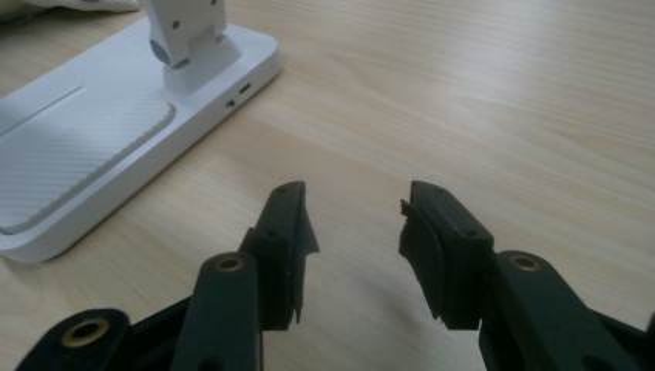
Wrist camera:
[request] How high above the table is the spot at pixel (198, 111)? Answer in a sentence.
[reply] Its height is 0.019 m.
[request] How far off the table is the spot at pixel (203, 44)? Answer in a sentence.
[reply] Its height is 0.037 m.
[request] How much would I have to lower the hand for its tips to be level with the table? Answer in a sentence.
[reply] I'd estimate 0.033 m.
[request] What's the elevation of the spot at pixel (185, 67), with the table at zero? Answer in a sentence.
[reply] It's 0.031 m up.
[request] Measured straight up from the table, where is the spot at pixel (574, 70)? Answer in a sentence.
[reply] It's 0.000 m up.
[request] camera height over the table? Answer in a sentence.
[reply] It's 0.130 m up.
